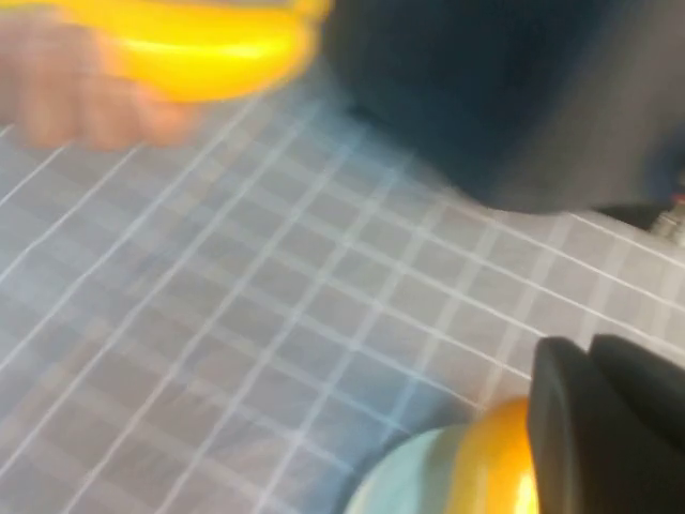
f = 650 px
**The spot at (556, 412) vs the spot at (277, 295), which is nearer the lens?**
The spot at (556, 412).

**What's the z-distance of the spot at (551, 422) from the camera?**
~4.1 in.

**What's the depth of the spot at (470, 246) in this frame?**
~22.8 in.

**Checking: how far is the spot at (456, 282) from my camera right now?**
~21.8 in.

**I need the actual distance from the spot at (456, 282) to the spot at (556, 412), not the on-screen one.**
~18.0 in.

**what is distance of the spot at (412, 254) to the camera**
~22.2 in.

